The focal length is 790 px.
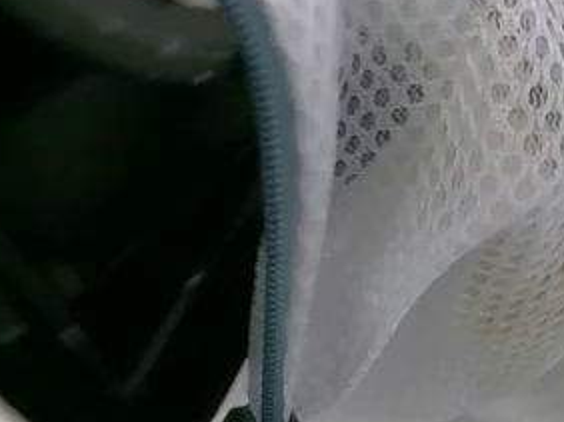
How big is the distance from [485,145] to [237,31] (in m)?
0.051

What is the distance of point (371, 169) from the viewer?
12.7 cm

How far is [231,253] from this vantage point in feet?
0.366

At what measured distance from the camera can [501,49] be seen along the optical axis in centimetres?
12.1

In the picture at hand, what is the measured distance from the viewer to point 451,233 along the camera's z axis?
0.132 metres

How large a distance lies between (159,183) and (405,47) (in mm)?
44

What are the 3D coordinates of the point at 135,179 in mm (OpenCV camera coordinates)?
(-18, -4, 97)

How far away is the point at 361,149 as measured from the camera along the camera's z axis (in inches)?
4.91

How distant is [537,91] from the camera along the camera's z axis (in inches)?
4.99

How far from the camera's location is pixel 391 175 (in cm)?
12.9

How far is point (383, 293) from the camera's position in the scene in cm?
13.6

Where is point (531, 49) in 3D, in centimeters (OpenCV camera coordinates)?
(3.8, -2.4, 12.3)

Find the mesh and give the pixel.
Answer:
[497, 117]
